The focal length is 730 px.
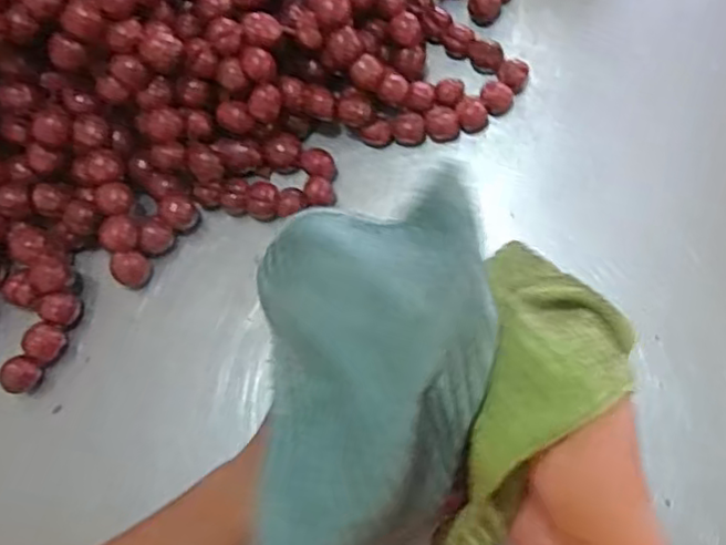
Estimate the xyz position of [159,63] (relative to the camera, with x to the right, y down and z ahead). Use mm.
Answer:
(-187, -196, 713)

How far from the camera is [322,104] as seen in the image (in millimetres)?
757

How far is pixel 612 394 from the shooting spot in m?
0.313

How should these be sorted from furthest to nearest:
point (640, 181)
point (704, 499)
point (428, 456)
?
point (640, 181) > point (704, 499) > point (428, 456)

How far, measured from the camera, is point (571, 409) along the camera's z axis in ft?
0.988

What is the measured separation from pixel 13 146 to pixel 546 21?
1.855 ft

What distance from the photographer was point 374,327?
332 millimetres

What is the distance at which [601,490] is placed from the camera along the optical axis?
32.7 cm

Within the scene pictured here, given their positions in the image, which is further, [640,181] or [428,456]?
[640,181]

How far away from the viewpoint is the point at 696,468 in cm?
62.9

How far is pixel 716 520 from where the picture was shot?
61.6 cm

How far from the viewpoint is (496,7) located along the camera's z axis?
0.786 metres

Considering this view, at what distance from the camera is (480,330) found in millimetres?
315

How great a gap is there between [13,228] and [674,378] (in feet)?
2.142

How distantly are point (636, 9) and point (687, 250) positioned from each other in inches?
11.52

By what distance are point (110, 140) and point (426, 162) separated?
31.4cm

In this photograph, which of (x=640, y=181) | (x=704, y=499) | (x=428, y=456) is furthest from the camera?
(x=640, y=181)

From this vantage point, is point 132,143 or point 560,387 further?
point 132,143

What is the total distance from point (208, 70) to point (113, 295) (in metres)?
0.243

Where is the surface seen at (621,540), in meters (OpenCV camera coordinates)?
(0.120, 0.125, 0.328)

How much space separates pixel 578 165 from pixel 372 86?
0.752ft

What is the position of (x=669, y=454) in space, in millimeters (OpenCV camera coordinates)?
(279, 166, 637)

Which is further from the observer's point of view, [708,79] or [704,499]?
[708,79]
